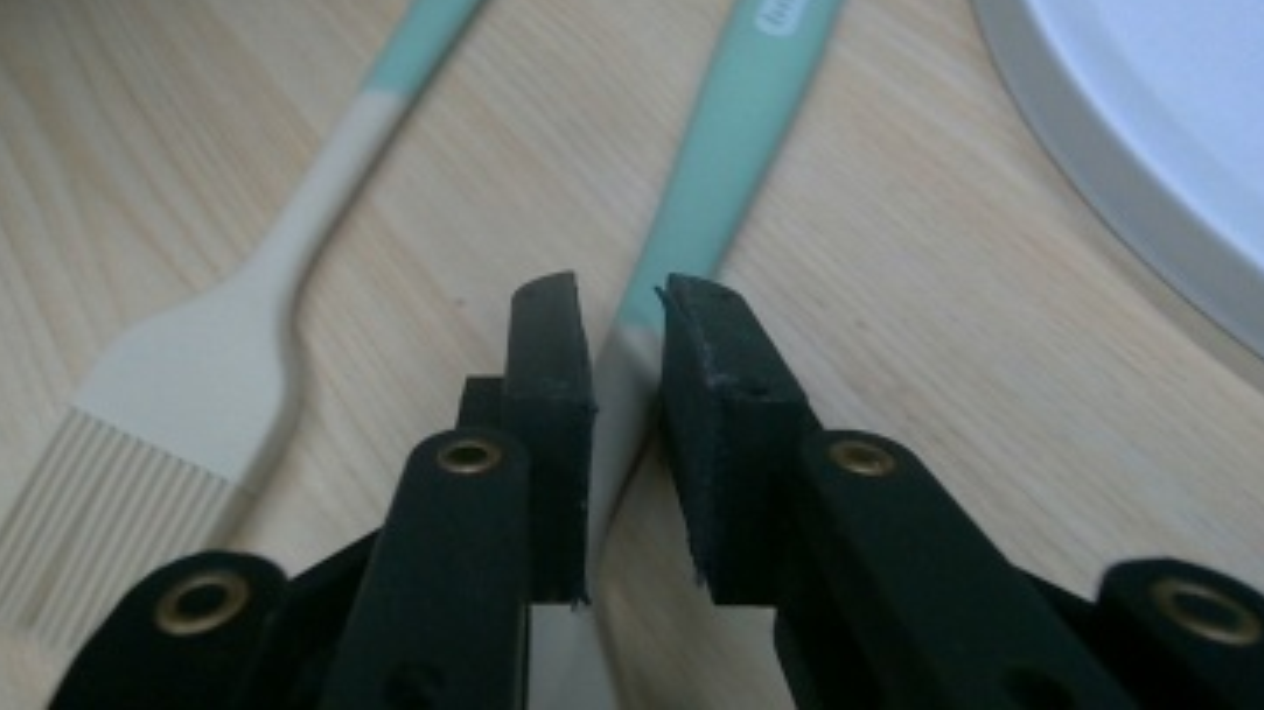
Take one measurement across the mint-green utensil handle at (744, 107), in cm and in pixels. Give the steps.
Real size ≈ 1.6 cm
Edge pixels: (701, 88), (787, 127)
Size in the image = √((787 - 701)² + (127 - 88)²) = 94 px
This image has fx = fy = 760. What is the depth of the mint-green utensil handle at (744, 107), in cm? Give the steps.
Depth = focal length · real size / size in the image = 760 · 1.6 / 94 = 12.9 cm
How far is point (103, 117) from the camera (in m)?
0.144
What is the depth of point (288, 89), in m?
0.144
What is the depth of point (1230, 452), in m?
0.107
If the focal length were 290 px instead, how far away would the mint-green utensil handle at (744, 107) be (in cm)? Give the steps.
Depth = focal length · real size / size in the image = 290 · 1.6 / 94 = 4.9 cm
